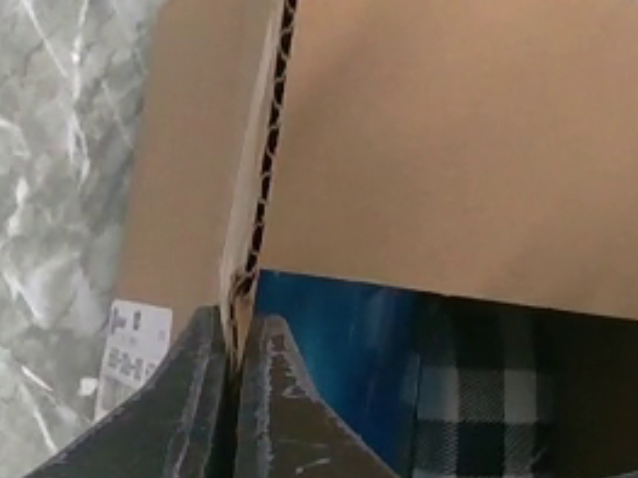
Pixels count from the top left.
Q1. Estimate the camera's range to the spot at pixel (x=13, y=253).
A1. 29.4 cm

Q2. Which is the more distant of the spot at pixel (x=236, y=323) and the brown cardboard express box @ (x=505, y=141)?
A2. The brown cardboard express box @ (x=505, y=141)

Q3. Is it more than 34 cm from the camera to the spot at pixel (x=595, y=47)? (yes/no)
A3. No

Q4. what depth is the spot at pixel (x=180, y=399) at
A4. 10.4 cm

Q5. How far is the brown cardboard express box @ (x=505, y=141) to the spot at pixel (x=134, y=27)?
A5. 14.3 cm

